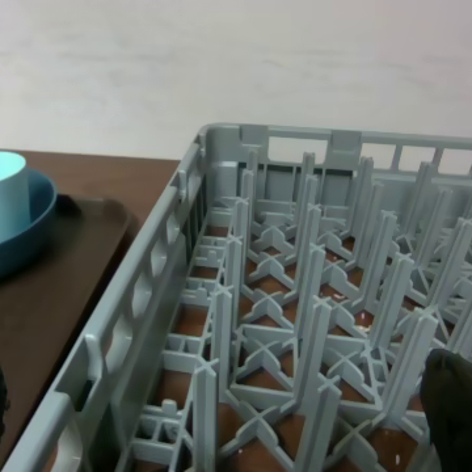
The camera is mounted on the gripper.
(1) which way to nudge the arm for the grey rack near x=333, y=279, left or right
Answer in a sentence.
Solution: Relative to the gripper, the grey rack near x=333, y=279 is on the right.
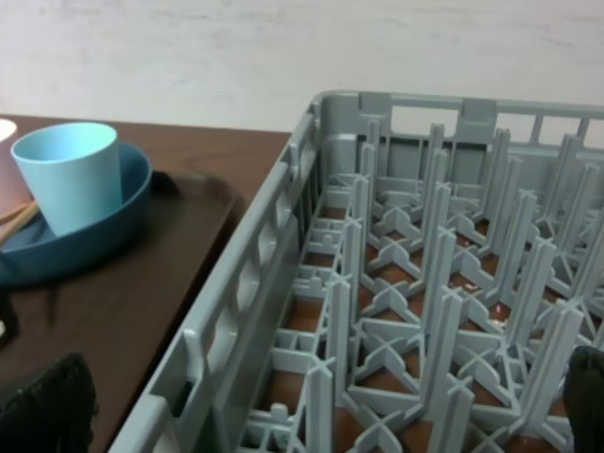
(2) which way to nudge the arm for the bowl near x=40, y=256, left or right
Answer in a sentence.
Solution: Relative to the gripper, the bowl near x=40, y=256 is on the left.
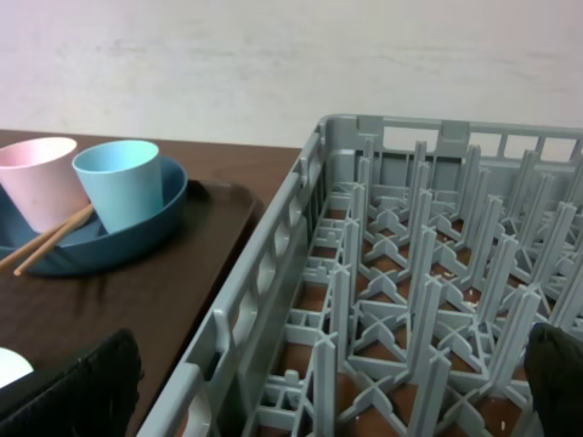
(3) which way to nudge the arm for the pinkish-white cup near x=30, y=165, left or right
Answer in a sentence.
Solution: Relative to the gripper, the pinkish-white cup near x=30, y=165 is on the left.
